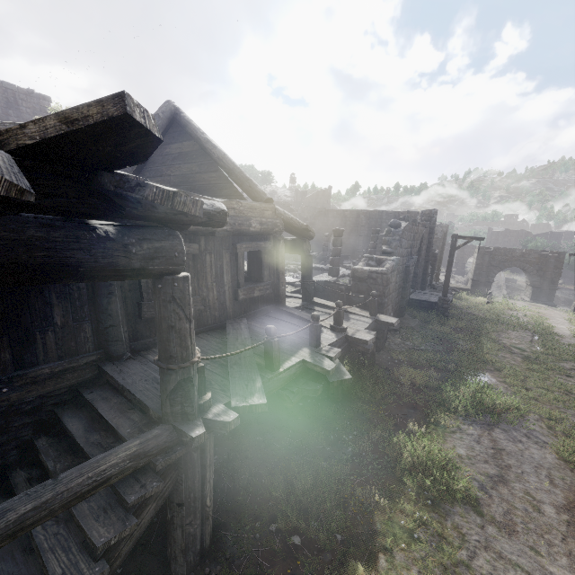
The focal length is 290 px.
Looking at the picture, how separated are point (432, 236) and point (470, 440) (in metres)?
18.9

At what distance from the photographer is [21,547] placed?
309cm

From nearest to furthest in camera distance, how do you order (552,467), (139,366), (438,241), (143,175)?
(139,366) < (552,467) < (143,175) < (438,241)

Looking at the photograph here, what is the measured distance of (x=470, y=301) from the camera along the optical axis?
22500 mm

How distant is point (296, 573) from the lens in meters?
3.87

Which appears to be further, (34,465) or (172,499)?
(34,465)

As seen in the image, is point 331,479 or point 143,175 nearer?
point 331,479

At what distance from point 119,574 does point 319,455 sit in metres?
3.57

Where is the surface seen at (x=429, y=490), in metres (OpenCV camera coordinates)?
(2.52, 3.60, 5.11)

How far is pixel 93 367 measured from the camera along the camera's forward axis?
15.1 ft

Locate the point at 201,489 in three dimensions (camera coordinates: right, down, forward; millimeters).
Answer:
(-1135, 2668, 3803)

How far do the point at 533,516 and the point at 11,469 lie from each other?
7.84 meters

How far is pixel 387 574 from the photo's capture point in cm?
383

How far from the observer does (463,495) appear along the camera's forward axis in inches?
194

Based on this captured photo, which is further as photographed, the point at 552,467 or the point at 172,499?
the point at 552,467

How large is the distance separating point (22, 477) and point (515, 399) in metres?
10.8

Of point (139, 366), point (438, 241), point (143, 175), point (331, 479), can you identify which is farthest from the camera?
point (438, 241)

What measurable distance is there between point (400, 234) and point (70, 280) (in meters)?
13.0

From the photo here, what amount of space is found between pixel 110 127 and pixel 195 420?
316 cm

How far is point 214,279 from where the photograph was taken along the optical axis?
6609mm

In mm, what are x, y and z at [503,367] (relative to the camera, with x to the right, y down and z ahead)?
(7615, 2802, 10133)

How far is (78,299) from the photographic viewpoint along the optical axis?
4398 millimetres

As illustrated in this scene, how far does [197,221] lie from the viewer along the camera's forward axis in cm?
323
